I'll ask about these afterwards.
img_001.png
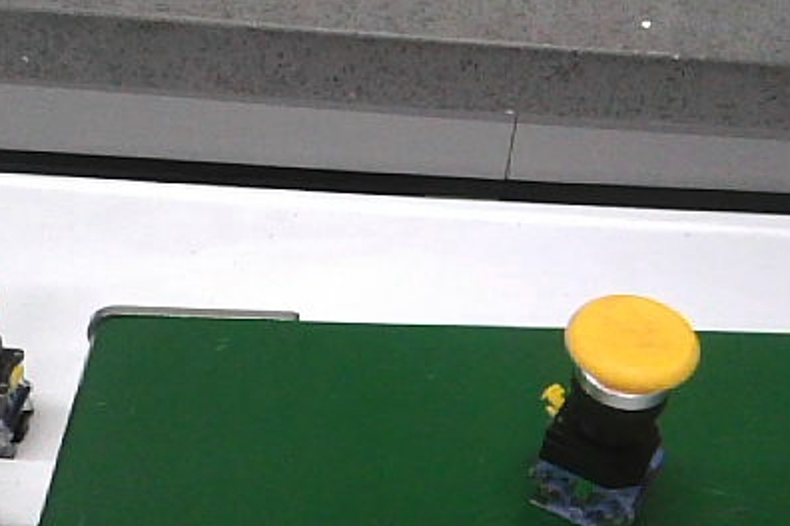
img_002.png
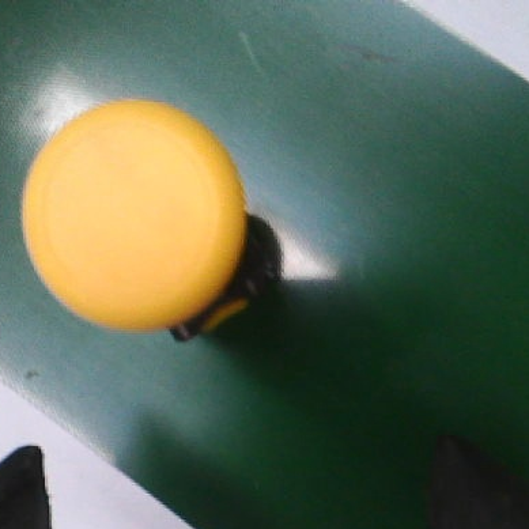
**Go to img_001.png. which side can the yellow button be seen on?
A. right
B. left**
A

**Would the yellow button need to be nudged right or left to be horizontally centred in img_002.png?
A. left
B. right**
B

